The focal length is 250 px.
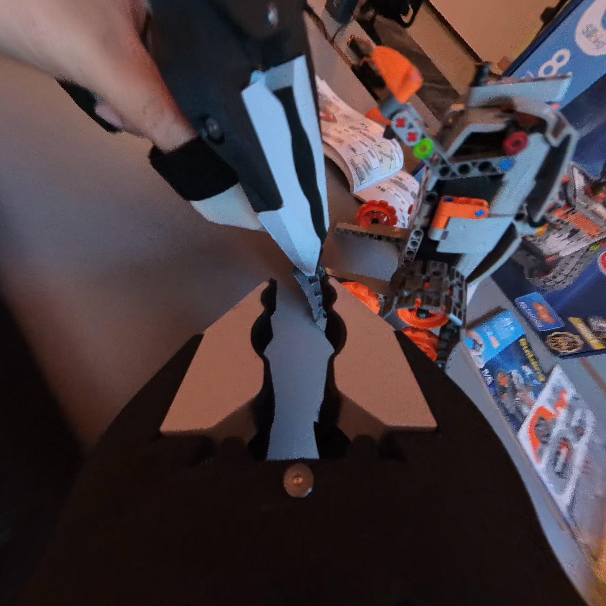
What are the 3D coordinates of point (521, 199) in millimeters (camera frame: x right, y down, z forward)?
(110, -53, 129)

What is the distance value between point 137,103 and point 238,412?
0.352 ft

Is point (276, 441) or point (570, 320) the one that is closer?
point (276, 441)

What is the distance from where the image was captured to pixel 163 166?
10.1 cm

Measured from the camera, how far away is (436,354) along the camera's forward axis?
17.8 centimetres

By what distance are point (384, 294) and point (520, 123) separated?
107 millimetres

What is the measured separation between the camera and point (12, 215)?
0.141 meters

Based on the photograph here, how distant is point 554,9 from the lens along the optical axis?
131.7 centimetres

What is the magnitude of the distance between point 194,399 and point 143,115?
98 millimetres

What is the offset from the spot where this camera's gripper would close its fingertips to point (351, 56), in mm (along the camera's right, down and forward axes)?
(89, -433, 306)

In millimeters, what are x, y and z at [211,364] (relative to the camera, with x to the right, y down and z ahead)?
(-29, 19, 81)

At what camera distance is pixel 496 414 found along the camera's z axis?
246mm

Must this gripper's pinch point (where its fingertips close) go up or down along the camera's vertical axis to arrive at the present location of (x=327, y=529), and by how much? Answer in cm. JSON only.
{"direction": "down", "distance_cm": 5.2}

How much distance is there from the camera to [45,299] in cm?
13.2

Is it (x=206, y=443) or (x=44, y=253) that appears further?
(x=44, y=253)

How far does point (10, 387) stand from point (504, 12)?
22.985 ft

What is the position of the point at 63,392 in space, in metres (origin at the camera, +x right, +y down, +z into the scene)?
(-0.114, 0.043, 0.121)

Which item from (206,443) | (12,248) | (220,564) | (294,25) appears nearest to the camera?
(220,564)

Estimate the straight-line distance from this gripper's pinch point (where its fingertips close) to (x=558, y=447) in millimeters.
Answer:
333

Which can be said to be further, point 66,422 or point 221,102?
point 66,422

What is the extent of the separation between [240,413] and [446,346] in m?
0.151

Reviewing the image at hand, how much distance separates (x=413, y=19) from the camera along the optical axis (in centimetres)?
225.2

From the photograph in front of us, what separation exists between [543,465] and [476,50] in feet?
22.391

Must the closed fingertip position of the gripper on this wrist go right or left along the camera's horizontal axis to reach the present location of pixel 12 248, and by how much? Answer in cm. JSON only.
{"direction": "left", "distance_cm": 15.3}

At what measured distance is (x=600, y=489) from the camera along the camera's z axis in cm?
27.0

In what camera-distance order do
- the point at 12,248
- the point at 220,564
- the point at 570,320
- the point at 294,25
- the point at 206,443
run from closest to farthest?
the point at 220,564, the point at 206,443, the point at 294,25, the point at 12,248, the point at 570,320

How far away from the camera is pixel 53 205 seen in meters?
0.152
